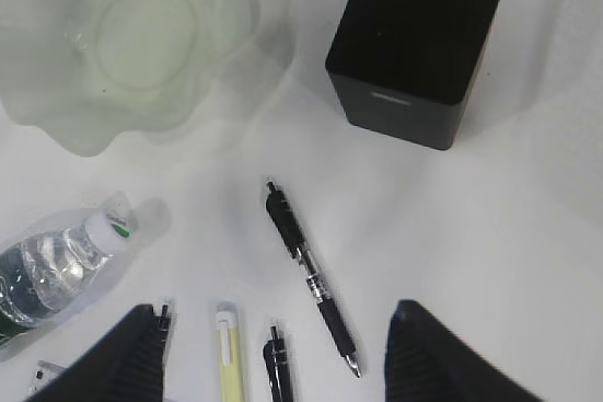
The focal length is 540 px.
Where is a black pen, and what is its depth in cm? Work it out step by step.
Pixel: (278, 208)
Endpoints: (267, 185), (360, 372)
Size in pixels = √((360 − 267)² + (372 − 185)²) = 209 px
True size ≈ 14.7 cm
Distance = focal length × true size ÷ size in pixels = 540 × 14.7 ÷ 209 = 38.0 cm
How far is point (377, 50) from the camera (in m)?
0.289
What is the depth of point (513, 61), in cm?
36.5
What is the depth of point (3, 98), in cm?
41.4
